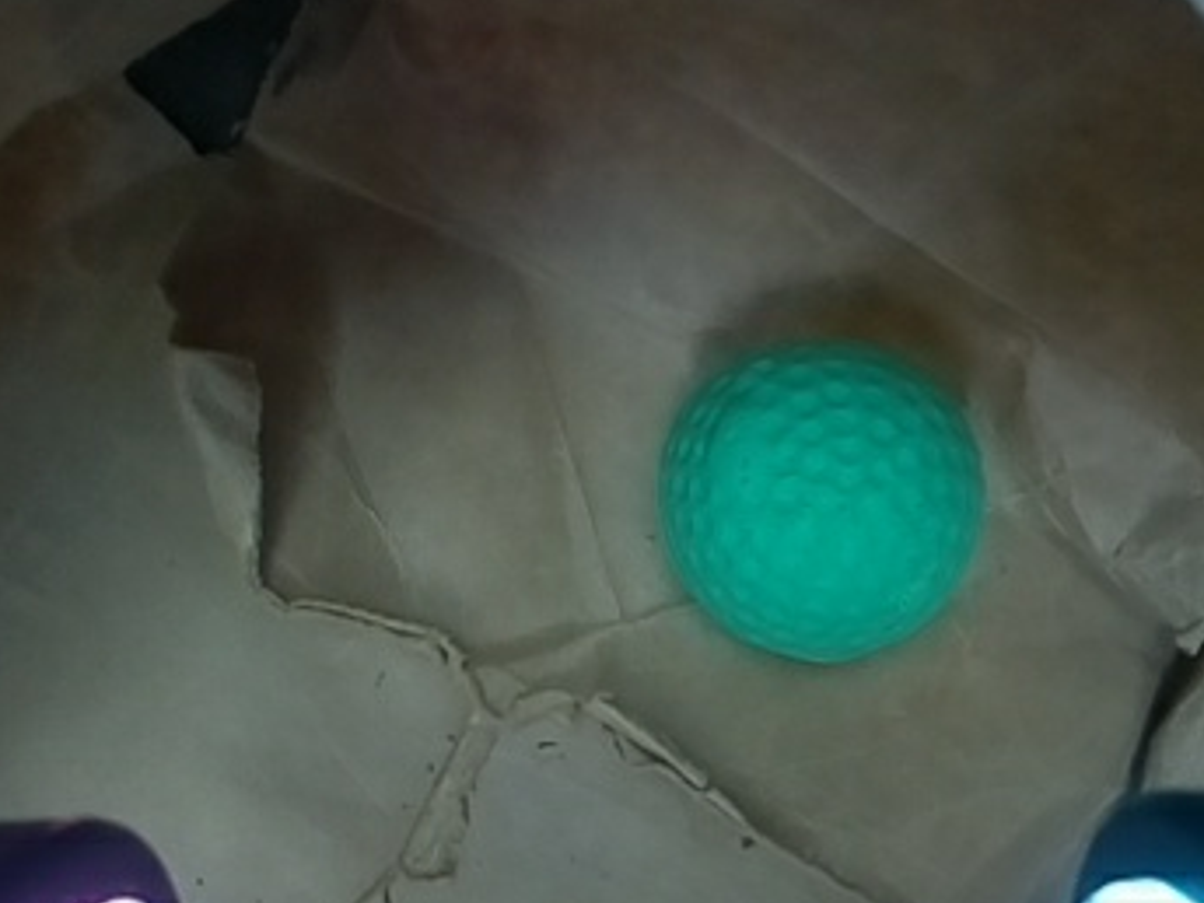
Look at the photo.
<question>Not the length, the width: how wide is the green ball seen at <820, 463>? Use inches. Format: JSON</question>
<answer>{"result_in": 1.5}</answer>
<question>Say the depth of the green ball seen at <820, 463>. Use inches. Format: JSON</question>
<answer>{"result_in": 5.1}</answer>
